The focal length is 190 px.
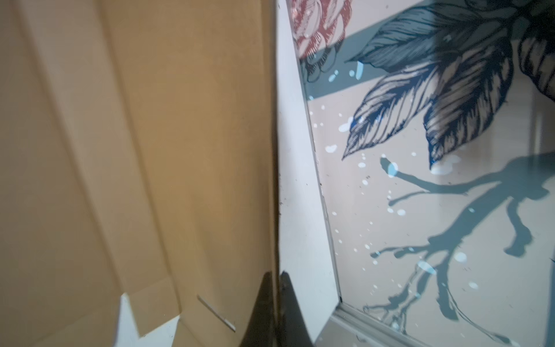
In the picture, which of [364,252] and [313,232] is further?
[364,252]

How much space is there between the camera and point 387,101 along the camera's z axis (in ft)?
1.193

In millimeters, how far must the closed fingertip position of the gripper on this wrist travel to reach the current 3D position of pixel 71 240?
185

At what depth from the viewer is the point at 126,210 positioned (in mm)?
196

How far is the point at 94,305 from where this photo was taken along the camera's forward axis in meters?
0.183

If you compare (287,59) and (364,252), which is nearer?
(287,59)

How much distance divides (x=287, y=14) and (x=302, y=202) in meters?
0.356

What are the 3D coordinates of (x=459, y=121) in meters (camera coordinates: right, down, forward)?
(0.291, -0.074, 0.308)

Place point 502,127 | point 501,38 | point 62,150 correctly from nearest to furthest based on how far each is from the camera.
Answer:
1. point 62,150
2. point 501,38
3. point 502,127

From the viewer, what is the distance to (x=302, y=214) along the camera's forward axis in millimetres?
423

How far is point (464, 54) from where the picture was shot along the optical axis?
28.3 centimetres

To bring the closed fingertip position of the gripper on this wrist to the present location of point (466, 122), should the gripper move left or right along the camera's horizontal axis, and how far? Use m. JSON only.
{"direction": "right", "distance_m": 0.297}

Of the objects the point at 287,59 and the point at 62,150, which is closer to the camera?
the point at 62,150

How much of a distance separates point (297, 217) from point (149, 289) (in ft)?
0.890

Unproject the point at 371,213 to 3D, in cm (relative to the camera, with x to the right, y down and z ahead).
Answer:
(22.2, 9.1, 45.1)

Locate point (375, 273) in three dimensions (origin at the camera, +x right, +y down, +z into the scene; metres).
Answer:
(0.249, 0.238, 0.488)

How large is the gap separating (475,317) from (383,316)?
7.70 inches

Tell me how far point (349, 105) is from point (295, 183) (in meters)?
0.189

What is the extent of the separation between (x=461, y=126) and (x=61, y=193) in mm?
498

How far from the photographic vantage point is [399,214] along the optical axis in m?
0.410

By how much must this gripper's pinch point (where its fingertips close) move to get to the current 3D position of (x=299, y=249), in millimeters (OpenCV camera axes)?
(51, 105, 322)

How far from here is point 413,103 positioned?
1.115ft

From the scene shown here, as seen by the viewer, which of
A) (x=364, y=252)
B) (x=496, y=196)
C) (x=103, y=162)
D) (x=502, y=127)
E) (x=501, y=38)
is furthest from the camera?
(x=364, y=252)

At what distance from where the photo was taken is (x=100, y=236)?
184 millimetres

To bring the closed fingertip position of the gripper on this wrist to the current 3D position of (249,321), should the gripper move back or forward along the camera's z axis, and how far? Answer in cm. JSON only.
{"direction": "back", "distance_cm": 2.9}

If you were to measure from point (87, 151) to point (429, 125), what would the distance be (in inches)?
18.22

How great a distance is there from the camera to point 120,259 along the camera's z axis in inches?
7.82
